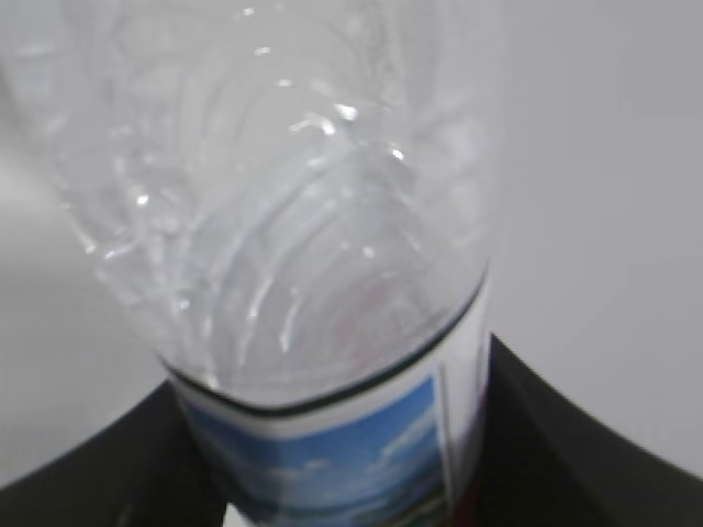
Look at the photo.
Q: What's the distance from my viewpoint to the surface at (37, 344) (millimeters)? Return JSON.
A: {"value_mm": 208}
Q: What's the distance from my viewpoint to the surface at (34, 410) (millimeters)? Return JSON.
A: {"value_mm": 208}
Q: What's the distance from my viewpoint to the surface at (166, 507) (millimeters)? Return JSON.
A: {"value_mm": 70}
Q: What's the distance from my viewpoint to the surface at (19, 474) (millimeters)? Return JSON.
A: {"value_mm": 204}
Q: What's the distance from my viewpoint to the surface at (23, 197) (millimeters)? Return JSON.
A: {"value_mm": 199}
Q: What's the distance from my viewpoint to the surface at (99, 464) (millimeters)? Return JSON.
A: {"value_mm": 69}
